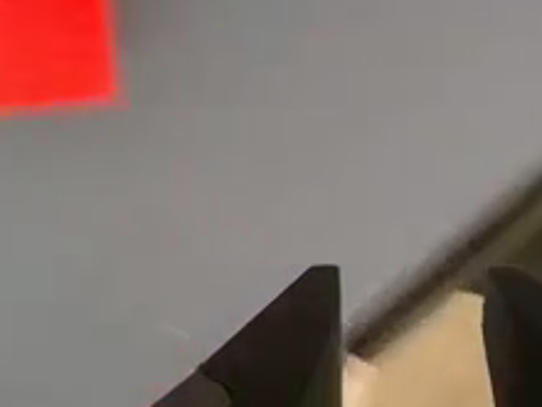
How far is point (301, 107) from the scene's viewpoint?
18.4 cm

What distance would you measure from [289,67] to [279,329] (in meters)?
0.104

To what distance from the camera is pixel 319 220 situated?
20.8 cm

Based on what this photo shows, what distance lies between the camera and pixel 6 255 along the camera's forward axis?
187 millimetres

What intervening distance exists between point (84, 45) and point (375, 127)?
0.281 ft

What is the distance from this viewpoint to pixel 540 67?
196mm

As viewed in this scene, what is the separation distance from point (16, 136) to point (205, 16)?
1.84 inches

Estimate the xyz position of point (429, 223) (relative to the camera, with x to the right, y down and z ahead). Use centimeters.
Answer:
(4.5, 0.5, 22.1)

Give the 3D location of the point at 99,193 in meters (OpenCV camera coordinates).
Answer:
(-0.038, -0.002, 0.183)

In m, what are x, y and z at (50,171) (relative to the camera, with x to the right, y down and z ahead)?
(-0.047, -0.007, 0.177)

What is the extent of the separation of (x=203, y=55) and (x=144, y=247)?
0.053m

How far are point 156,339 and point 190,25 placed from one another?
0.091 meters

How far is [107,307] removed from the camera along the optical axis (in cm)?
20.6

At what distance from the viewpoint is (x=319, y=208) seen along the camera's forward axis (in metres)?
0.205

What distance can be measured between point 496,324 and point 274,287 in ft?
0.424

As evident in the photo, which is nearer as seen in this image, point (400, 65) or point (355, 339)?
point (400, 65)

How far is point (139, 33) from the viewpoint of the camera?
16.2 cm

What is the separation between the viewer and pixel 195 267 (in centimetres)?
20.6

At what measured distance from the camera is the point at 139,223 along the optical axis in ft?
0.631
